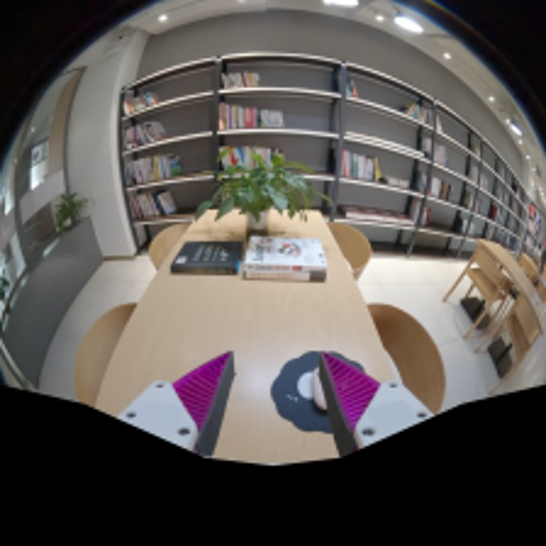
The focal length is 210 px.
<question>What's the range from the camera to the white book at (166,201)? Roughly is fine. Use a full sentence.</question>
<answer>From the viewpoint of this photo, the white book at (166,201) is 205cm away.</answer>
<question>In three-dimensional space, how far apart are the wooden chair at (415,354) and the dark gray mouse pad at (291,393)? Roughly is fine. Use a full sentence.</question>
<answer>In the real scene, the wooden chair at (415,354) and the dark gray mouse pad at (291,393) are separated by 43cm, point to point.</answer>
